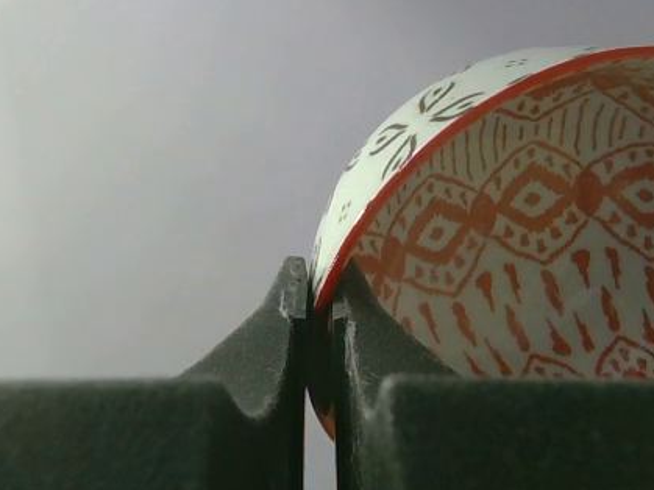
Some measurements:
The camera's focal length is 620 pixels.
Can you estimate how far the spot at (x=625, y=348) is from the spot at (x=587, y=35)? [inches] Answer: 15.0 inches
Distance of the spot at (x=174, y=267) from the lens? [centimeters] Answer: 63.4 centimeters
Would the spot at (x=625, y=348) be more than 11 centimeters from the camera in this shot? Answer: Yes
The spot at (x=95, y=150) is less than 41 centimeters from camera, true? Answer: No
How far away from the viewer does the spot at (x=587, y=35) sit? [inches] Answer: 18.7 inches
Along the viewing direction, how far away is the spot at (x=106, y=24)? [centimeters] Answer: 61.4 centimeters
